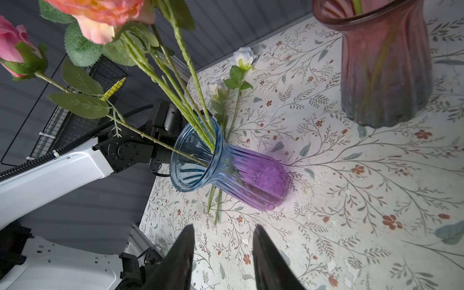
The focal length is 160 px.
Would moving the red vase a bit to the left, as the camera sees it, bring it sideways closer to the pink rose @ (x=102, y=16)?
yes
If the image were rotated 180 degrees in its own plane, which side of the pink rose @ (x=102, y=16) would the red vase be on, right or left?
left
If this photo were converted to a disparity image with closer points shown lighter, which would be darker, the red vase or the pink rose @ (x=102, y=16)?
the red vase
